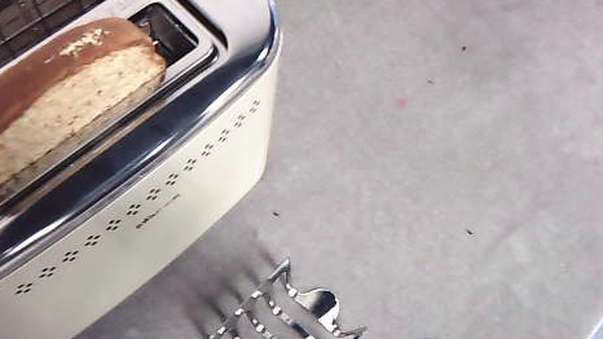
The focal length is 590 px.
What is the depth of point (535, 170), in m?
0.528
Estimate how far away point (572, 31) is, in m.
0.584
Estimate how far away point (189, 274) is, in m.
0.462
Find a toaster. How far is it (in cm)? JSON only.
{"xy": [23, 268], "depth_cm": 28.5}
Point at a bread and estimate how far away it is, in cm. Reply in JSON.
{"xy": [47, 102], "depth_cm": 25.3}
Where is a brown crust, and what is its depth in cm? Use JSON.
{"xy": [14, 89], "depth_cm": 24.4}
